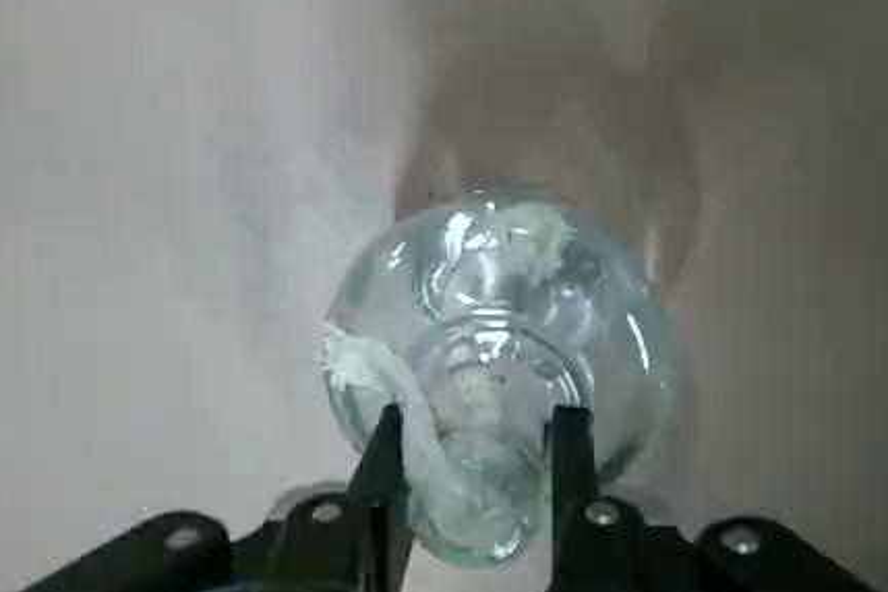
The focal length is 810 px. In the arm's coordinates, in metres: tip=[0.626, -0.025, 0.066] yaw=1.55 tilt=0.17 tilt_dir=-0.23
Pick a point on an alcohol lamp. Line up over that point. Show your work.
Alcohol lamp: pixel (489, 346)
Going straight down, the gripper lands at: (489, 447)
Error right in the image ~ 0.000 m
Error up in the image ~ 0.015 m
Image right, in the arm's axes = (cos(yaw), sin(yaw)) = (cos(1.55), sin(1.55)) = (0.021, 1.000)
Image up, in the arm's axes = (-sin(yaw), cos(yaw)) = (-1.000, 0.021)
Move = error right * image right + error up * image up = 0.000 * (0.021, 1.000) + 0.015 * (-1.000, 0.021) = (-0.015, 0.000) m
New position = tip + move = (0.626, -0.025) + (-0.015, 0.000) = (0.611, -0.025) m
Length of the move = sqrt((-0.015)**2 + 0.000**2) = 0.015 m
Lined up before moving (within 0.02 m)? 0.015 < 0.02, so yes
